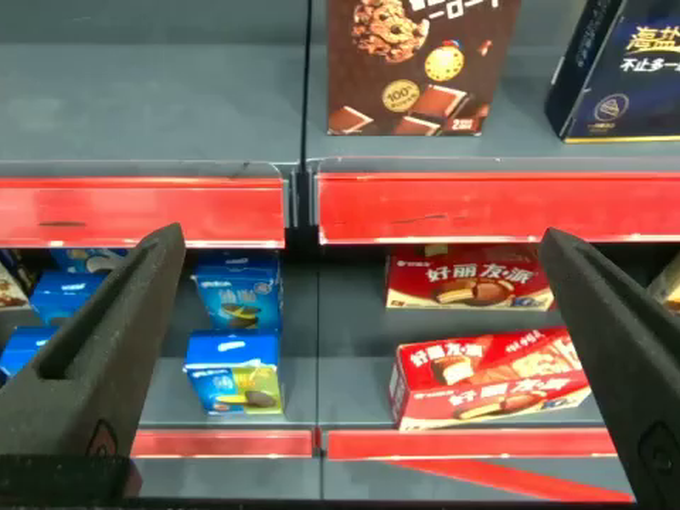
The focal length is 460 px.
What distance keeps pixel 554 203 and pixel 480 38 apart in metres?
0.099

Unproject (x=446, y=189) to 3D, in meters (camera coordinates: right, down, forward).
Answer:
(0.059, -0.037, 0.258)

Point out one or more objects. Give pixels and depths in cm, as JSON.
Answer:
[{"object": "brown cookie box", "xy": [412, 64], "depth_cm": 24.0}]

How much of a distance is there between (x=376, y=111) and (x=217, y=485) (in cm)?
49.8

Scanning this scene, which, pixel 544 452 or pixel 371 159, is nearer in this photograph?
pixel 371 159

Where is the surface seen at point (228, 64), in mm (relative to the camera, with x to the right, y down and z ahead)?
(-78, -133, 321)

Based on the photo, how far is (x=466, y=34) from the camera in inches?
9.01

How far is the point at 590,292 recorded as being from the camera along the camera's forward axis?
0.100 meters

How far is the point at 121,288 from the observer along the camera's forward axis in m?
0.094

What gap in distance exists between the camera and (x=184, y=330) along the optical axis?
2.060 feet

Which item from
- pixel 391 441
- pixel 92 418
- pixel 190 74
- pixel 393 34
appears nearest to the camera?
pixel 92 418

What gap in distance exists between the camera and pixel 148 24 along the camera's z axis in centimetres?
35.8

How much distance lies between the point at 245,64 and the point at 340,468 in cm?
48.4

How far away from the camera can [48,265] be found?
1.932ft

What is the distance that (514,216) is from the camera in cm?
26.7

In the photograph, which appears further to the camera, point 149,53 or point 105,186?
point 149,53

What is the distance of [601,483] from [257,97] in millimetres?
611

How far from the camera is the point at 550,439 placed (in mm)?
573
